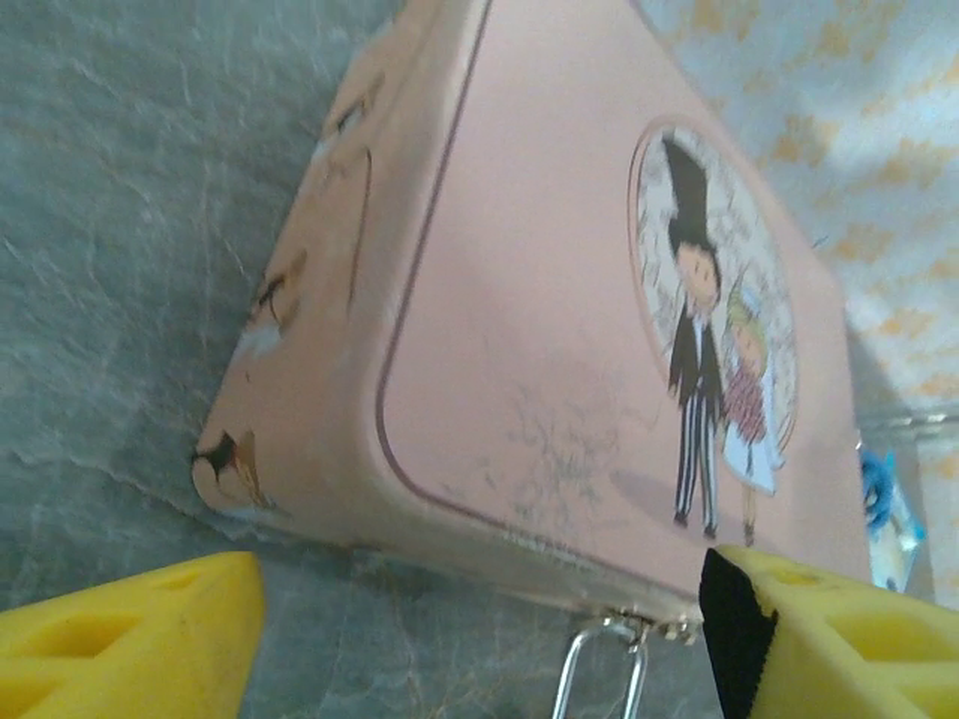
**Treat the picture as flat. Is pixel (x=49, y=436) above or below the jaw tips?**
Above.

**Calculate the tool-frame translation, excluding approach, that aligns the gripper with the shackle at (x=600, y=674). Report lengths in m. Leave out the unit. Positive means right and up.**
(0.050, -0.149)

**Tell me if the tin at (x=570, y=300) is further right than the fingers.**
Yes.

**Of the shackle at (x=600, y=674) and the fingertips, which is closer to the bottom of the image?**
The shackle at (x=600, y=674).

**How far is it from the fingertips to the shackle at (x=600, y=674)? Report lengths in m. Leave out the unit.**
0.183

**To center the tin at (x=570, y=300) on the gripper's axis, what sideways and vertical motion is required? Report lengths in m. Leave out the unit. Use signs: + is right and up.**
(0.020, 0.027)

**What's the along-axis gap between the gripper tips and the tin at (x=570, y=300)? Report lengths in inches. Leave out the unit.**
2.2

